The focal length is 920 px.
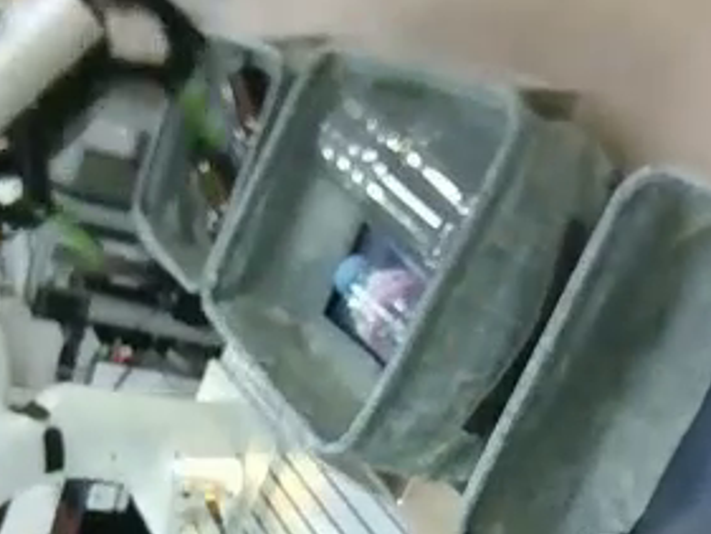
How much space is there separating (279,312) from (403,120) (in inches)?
7.09

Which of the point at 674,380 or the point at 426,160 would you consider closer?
the point at 674,380

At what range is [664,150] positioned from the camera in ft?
1.631

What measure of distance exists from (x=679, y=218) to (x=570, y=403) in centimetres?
10.5

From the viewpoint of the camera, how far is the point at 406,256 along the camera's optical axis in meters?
0.668

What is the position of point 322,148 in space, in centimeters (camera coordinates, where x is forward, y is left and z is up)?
(72.4, 2.5, 9.4)

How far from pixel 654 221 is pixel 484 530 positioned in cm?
17.1

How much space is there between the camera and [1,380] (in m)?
0.969

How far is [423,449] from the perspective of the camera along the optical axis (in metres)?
0.497

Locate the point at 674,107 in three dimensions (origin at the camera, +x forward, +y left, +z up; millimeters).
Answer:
(498, -179, 93)

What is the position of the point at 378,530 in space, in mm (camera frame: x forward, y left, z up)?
(852, -23, -248)

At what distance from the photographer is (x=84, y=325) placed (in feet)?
8.371

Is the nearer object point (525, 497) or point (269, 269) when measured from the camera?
point (525, 497)

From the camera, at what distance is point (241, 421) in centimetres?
111.5

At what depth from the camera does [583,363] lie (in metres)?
0.434

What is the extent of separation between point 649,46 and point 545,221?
0.458ft

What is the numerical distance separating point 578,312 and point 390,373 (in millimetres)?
104

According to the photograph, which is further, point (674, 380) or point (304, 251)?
point (304, 251)

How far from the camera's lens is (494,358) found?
0.486 meters

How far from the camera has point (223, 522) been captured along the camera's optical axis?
1.077 meters

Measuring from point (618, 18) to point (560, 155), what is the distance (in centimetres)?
13.3
